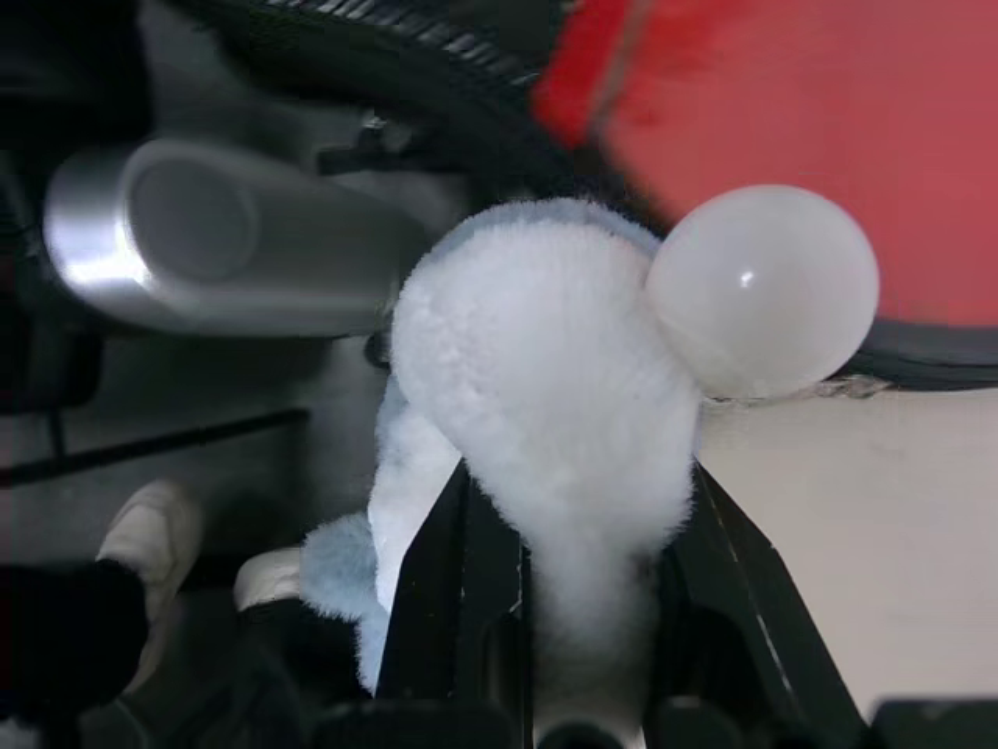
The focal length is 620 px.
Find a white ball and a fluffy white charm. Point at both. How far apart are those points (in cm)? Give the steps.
White ball: at (760, 291), depth ≈ 6.3 cm
Fluffy white charm: at (546, 390), depth ≈ 6.5 cm
Offset in the image plane ≈ 2.4 cm
Depth offset = 6.5 − 6.3 = 0.2 cm
Straight-line distance = √(offset in the image plane² + depth offset²) = √(2.4² + 0.2²) = 2.4 cm
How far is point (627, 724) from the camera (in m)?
0.07
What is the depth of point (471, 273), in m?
0.07
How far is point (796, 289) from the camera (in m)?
0.06
